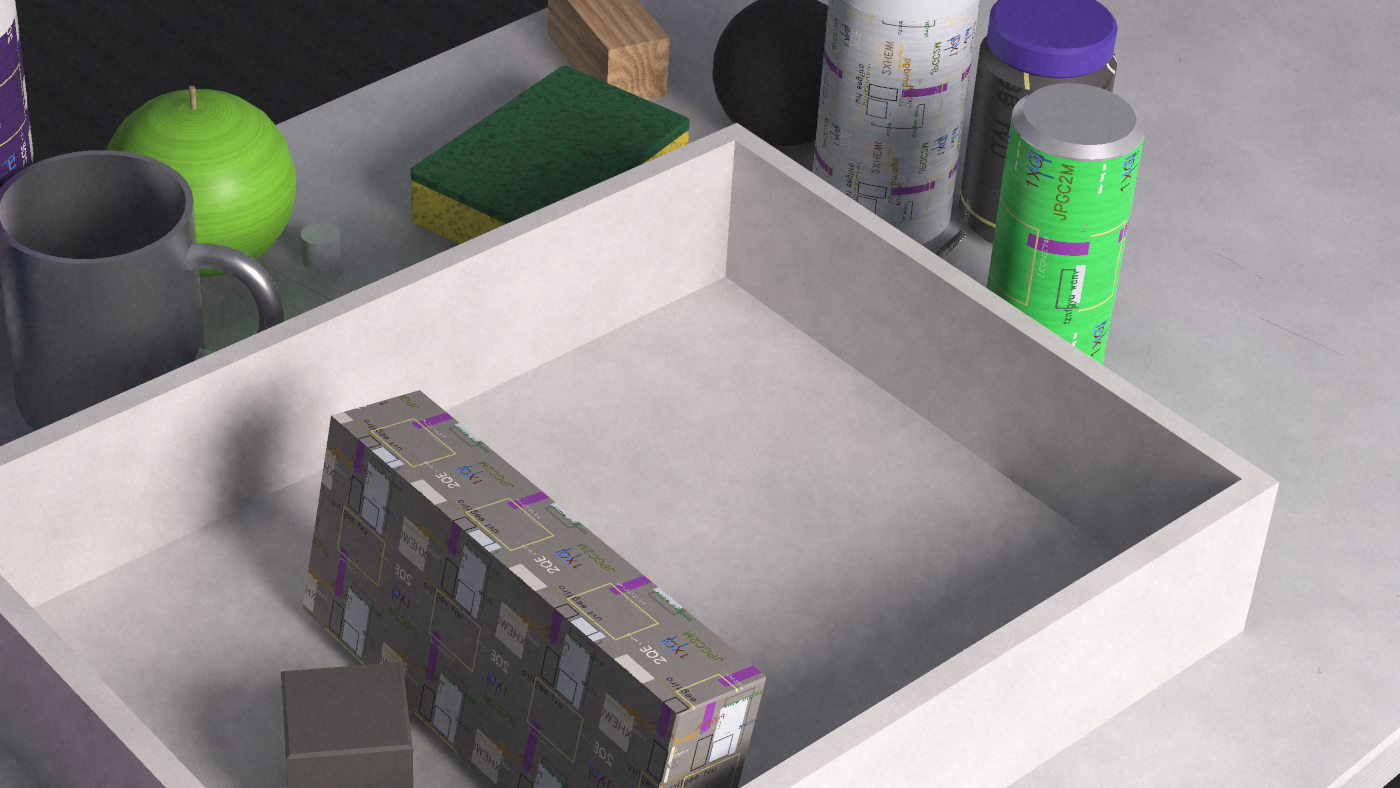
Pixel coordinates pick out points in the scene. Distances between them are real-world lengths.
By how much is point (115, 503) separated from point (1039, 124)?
15.19 inches

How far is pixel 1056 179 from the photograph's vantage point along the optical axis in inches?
42.49

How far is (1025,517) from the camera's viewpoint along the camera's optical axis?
3.598 ft

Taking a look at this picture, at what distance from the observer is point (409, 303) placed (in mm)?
1082

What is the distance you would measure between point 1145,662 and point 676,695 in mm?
216

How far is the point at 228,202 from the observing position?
115.2 centimetres

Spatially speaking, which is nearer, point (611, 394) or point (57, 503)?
point (57, 503)

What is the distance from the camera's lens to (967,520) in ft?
3.587

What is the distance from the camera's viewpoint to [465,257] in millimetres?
1092

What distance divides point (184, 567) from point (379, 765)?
0.162 metres

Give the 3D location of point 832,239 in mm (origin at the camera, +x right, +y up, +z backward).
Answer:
(55, 64, -1143)

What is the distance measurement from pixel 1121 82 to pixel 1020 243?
286mm

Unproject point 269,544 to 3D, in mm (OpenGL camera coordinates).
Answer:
(-166, -58, -1061)

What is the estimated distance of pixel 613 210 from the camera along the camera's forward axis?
1.138 m

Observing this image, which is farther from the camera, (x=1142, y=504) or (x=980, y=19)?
(x=980, y=19)

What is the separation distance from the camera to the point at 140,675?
3.287 feet

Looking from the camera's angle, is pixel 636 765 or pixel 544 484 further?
pixel 544 484
